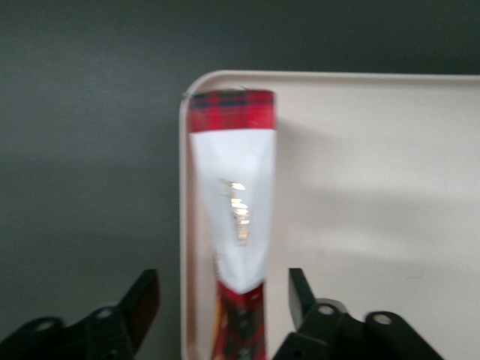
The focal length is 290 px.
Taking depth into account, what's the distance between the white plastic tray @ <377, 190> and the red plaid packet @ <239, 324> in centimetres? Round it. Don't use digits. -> sixteen centimetres
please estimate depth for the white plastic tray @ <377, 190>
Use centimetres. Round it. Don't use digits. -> twenty-four centimetres
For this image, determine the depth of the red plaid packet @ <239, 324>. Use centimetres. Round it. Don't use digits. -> sixteen centimetres
